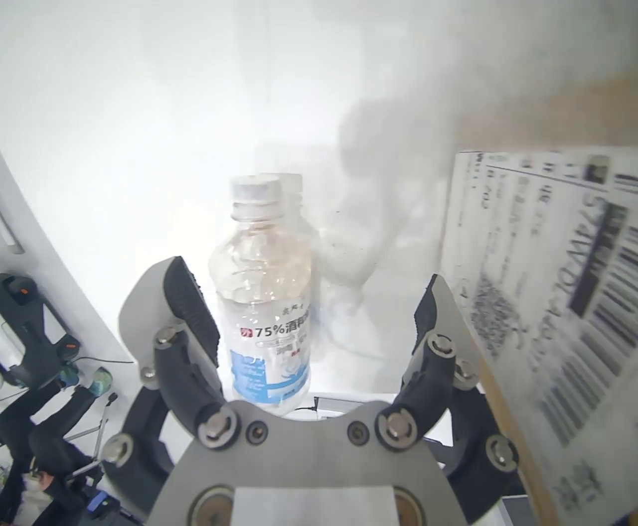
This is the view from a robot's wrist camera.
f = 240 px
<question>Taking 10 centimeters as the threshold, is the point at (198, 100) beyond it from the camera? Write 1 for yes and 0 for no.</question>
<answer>1</answer>
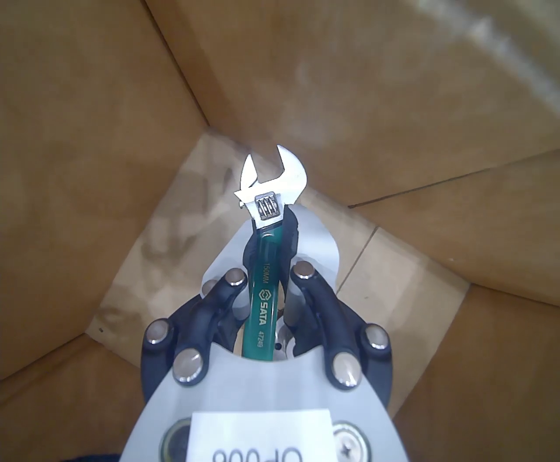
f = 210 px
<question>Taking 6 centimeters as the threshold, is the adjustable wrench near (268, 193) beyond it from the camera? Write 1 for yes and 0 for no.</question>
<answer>1</answer>
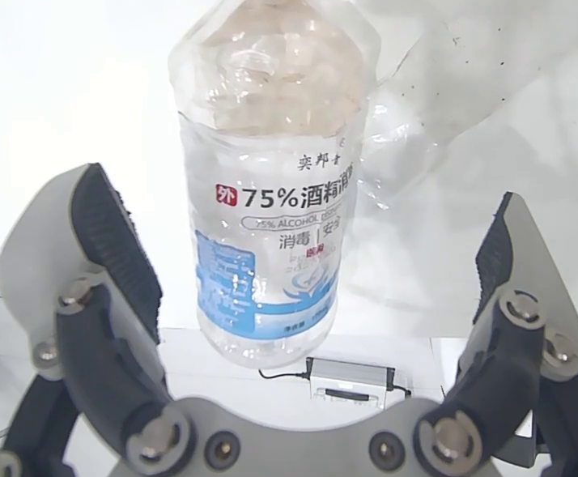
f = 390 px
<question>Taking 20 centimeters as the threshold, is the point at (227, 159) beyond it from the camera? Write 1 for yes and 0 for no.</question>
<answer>0</answer>
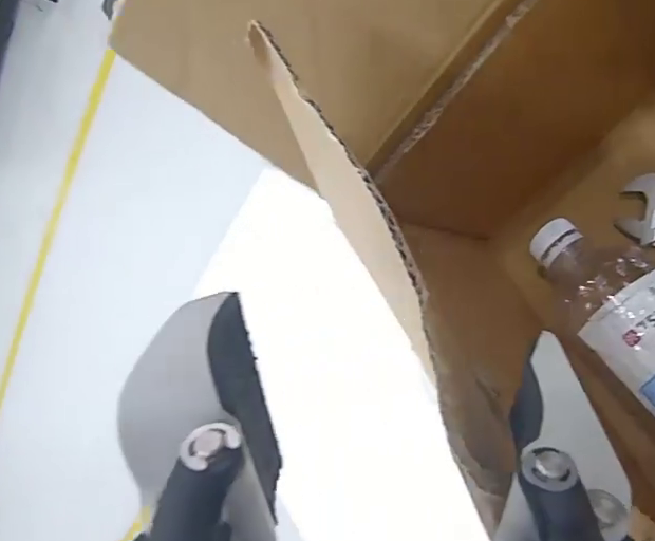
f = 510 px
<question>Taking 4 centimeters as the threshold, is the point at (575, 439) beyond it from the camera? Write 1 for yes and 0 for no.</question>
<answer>1</answer>
